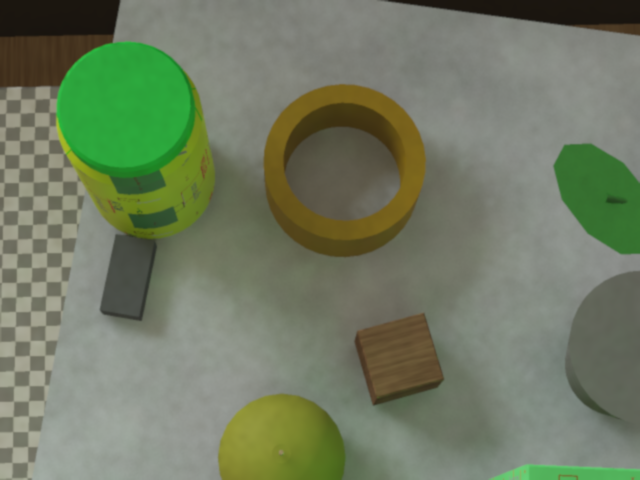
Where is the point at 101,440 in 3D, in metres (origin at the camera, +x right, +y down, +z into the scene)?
(-0.136, 0.125, 0.829)

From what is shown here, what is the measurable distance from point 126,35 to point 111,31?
689 millimetres

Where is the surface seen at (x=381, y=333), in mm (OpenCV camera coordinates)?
(37, 56, 805)

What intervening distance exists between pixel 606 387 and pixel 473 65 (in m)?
0.247

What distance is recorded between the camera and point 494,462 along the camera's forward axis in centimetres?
83.1

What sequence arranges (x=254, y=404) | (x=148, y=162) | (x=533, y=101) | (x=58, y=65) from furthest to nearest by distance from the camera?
(x=58, y=65) > (x=533, y=101) > (x=254, y=404) > (x=148, y=162)

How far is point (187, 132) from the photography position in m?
0.722

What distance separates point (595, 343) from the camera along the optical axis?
767 millimetres

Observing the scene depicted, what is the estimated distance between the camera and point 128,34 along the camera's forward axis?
892 millimetres

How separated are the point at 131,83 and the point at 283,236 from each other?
0.177 meters

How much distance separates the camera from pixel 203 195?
2.723ft

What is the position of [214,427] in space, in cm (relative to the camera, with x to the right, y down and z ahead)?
(-6.6, 11.7, 83.2)

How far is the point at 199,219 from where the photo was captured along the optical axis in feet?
2.832

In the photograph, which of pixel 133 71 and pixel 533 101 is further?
pixel 533 101

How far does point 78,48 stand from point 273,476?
92.1 centimetres

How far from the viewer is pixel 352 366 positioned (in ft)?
2.765

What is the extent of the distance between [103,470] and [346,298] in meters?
0.186

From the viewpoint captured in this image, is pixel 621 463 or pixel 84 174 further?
pixel 621 463

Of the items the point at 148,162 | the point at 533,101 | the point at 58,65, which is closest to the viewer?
the point at 148,162

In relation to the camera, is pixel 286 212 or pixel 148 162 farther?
pixel 286 212

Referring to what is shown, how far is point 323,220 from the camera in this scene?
2.674ft

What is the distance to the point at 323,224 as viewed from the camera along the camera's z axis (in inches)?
32.06

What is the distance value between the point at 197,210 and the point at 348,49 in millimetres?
154
